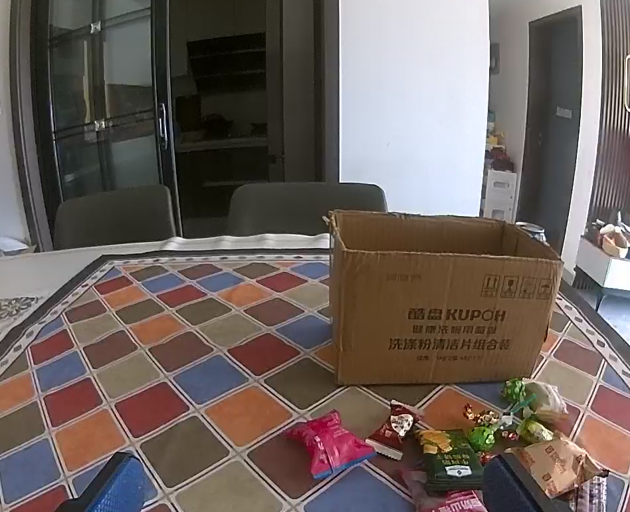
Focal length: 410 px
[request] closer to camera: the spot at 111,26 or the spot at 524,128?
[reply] The spot at 111,26
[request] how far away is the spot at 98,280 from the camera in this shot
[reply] 0.72 meters
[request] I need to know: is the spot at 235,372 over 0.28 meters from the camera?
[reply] Yes
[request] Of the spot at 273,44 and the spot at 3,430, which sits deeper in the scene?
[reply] The spot at 273,44
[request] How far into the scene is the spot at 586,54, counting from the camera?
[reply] 2.13 meters
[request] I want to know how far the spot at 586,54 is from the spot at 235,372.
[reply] 3.03 meters
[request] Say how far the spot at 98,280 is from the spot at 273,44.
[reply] 1.41 meters
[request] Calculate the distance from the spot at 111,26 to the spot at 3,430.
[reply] 1.84 meters
